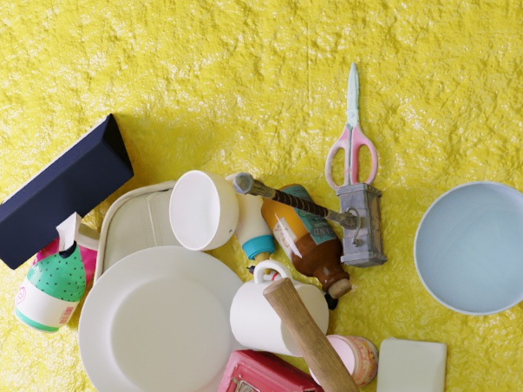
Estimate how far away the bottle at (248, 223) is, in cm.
107.8
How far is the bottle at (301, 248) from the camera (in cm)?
102.3
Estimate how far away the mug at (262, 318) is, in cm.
101.1
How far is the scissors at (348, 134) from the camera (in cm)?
103.6
